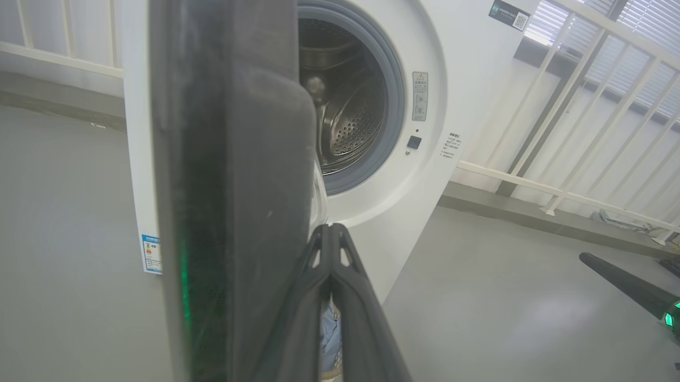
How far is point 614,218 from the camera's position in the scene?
1.51 metres

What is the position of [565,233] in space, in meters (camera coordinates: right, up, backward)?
(1.222, -0.232, -1.438)

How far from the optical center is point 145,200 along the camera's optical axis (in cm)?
48.5

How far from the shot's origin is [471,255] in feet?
3.48

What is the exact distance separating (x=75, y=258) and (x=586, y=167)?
2.03 metres

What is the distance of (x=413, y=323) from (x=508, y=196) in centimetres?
123.6

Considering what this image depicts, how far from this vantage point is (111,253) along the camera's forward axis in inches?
24.09

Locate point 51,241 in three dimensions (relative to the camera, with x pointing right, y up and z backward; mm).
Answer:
(-666, -117, -586)

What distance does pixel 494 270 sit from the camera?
1.01 metres

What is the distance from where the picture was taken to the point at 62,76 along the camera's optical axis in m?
1.18

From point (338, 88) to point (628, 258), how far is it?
176.2 cm

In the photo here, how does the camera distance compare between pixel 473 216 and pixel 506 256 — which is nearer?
pixel 506 256

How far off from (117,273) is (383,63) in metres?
0.69

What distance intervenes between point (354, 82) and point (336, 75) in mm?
53

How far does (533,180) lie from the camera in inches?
55.97

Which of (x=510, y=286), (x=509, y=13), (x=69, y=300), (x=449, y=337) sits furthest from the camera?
(x=510, y=286)

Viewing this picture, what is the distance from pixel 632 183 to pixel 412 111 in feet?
5.62

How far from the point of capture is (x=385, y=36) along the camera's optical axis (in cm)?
39.6

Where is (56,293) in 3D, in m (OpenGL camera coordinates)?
(-0.556, -0.201, -0.497)

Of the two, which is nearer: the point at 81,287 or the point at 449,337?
the point at 81,287

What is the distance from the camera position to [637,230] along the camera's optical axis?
1533 mm

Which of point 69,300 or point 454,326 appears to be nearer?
point 69,300

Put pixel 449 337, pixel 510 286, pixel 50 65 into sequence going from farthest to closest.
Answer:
pixel 50 65 → pixel 510 286 → pixel 449 337
